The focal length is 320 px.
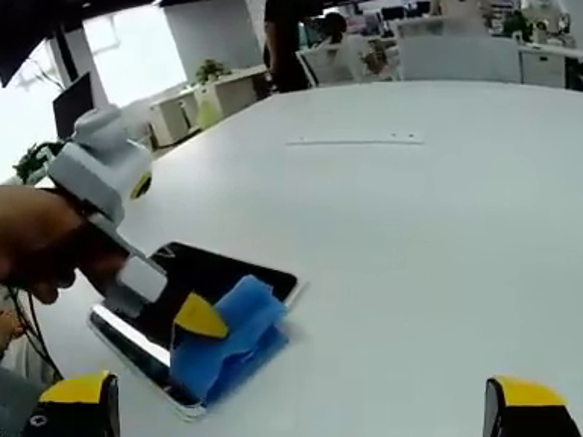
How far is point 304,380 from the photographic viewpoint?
0.206 meters

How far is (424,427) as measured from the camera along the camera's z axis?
0.154 meters

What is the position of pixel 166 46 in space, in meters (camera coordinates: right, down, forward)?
(-2.014, -2.881, 4.438)

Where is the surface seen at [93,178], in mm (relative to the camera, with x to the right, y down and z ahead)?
(-134, -30, 187)

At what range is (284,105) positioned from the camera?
102.2cm

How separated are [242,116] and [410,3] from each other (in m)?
3.731

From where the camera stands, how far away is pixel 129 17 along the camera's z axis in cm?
382.8

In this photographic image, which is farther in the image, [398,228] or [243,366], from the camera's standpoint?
[398,228]

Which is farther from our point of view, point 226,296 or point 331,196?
point 331,196

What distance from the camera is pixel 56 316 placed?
34.3cm

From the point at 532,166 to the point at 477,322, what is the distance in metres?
0.320

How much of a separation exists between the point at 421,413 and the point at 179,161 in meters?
0.748

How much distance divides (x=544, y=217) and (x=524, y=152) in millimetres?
196

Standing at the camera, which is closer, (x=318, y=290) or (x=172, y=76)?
(x=318, y=290)

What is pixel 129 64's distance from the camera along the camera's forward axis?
404.0 centimetres

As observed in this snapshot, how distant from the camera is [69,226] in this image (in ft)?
0.590

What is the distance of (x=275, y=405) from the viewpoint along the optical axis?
19.2 centimetres
